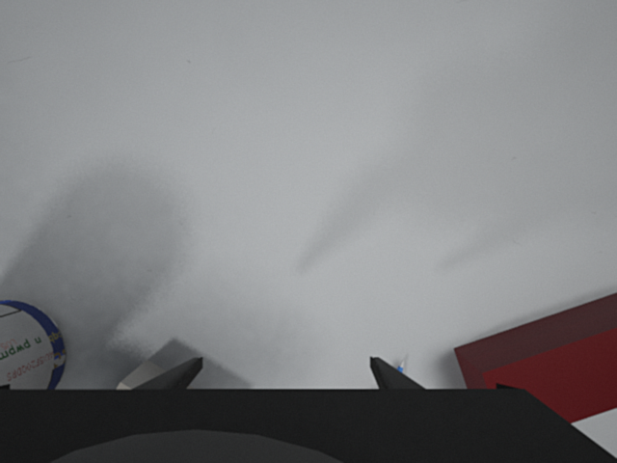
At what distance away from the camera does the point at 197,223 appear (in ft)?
0.630

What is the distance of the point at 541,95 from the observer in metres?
0.189

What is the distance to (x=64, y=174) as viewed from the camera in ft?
0.628

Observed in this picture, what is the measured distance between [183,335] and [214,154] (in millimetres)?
110

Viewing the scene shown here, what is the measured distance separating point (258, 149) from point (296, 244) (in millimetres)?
61

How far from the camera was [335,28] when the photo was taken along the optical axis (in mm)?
189

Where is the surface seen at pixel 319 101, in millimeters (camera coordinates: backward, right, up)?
(-190, 7, 77)

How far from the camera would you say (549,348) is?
162 mm

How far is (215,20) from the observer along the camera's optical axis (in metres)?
0.189

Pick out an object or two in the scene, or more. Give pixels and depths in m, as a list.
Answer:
- block (553, 359): 0.161 m

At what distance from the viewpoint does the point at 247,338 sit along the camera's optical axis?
194 millimetres

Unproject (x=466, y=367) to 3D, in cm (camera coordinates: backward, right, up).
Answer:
(-18.2, 9.0, -7.7)

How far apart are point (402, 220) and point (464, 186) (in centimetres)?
4.2

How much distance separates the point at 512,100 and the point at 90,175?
25.6cm

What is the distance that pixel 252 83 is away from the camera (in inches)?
7.47
